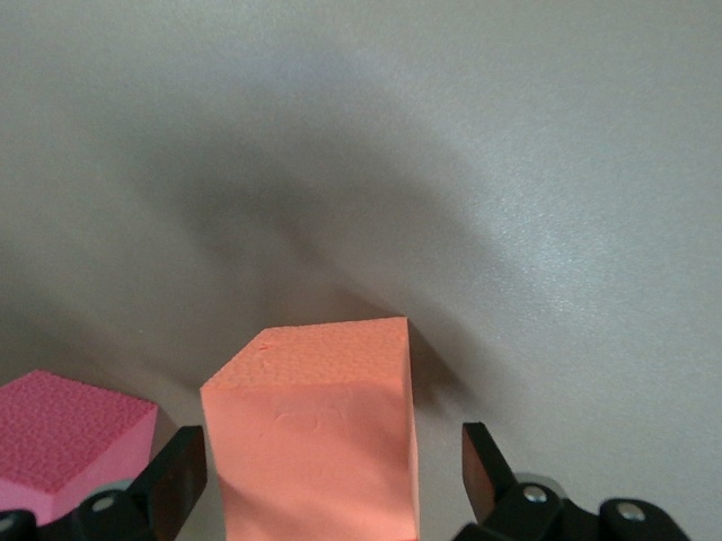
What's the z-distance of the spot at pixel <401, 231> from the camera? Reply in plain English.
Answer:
The camera sees the spot at pixel <401, 231> at a depth of 0.17 metres.
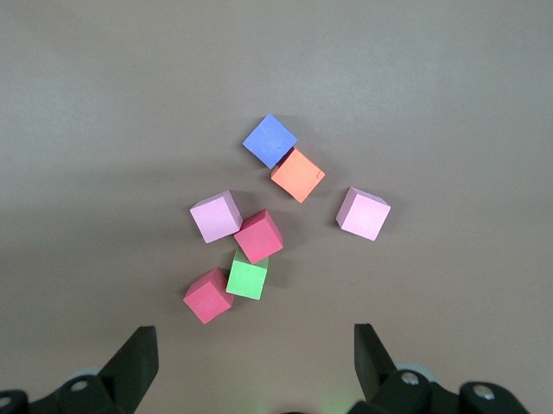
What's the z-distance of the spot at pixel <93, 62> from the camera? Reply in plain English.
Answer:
The camera sees the spot at pixel <93, 62> at a depth of 0.54 metres.
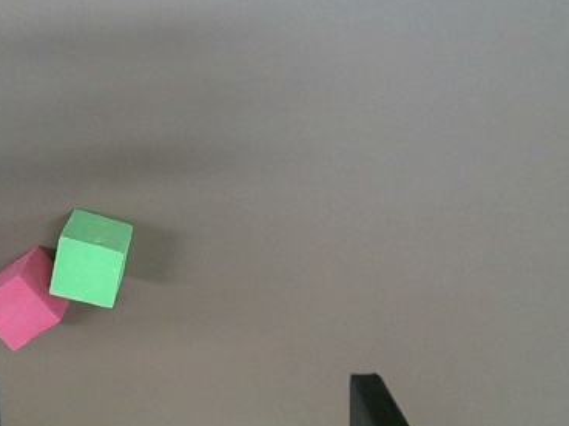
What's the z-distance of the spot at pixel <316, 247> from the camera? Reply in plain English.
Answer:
The camera sees the spot at pixel <316, 247> at a depth of 0.60 metres.
